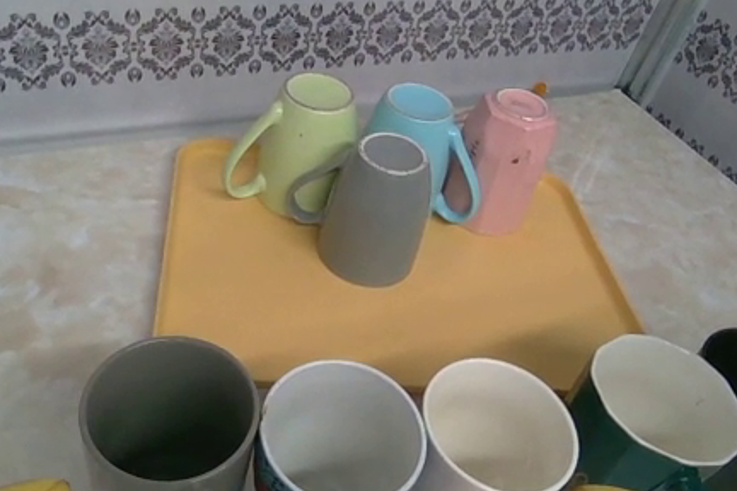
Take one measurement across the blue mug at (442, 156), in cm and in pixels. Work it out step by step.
Physical size ≈ 12.1 cm
Edges: (385, 92), (480, 199)
Size in the image = √((480 - 385)² + (199 - 92)²) = 143 px
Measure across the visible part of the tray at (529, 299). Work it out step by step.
Physical size ≈ 38.3 cm
Edges: (165, 253), (628, 303)
Size in the image = √((628 - 165)² + (303 - 253)²) = 466 px
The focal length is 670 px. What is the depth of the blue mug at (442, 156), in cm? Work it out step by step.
Depth = focal length · physical size / size in the image = 670 · 12.1 / 143 = 56.7 cm
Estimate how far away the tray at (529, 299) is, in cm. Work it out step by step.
Depth = focal length · physical size / size in the image = 670 · 38.3 / 466 = 55.1 cm
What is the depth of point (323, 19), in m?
0.667
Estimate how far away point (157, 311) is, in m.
0.470
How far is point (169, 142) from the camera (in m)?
0.630
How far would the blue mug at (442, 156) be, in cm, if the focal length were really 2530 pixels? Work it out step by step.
Depth = focal length · physical size / size in the image = 2530 · 12.1 / 143 = 214.1 cm
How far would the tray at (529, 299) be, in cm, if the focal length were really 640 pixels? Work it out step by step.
Depth = focal length · physical size / size in the image = 640 · 38.3 / 466 = 52.6 cm
